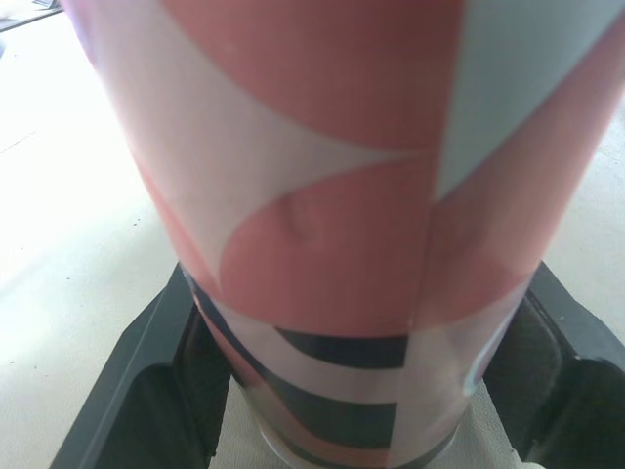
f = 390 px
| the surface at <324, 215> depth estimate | 4.6 centimeters |
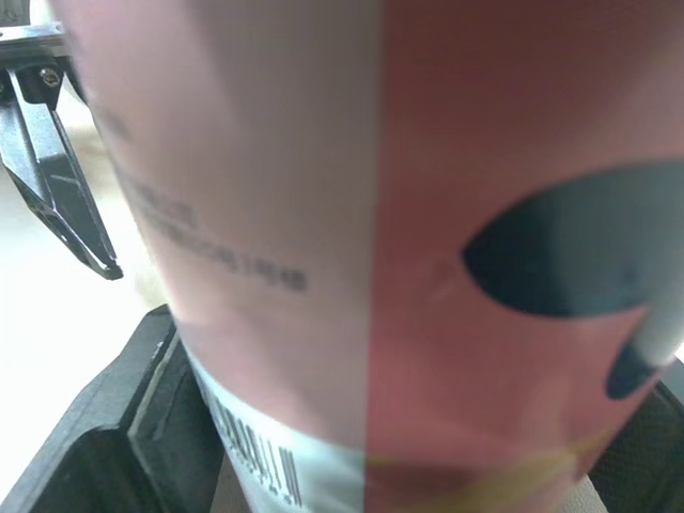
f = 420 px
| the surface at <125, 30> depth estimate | 3.8 centimeters |
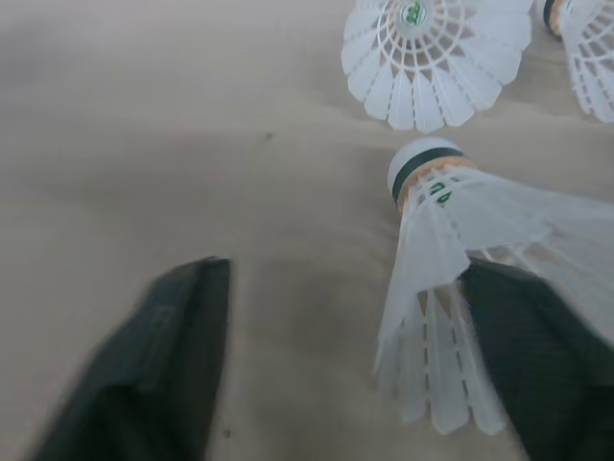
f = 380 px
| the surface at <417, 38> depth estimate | 14.9 centimeters |
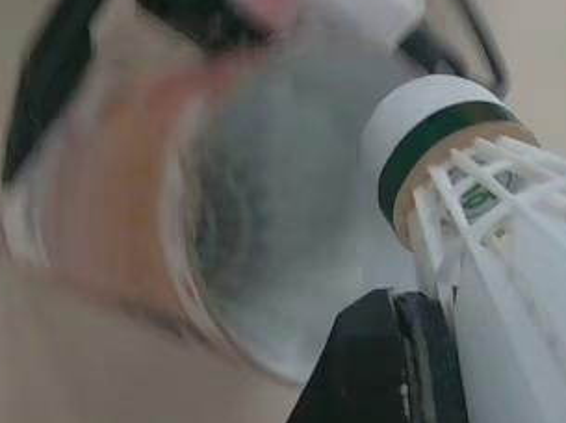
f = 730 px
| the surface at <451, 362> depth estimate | 6.8 centimeters |
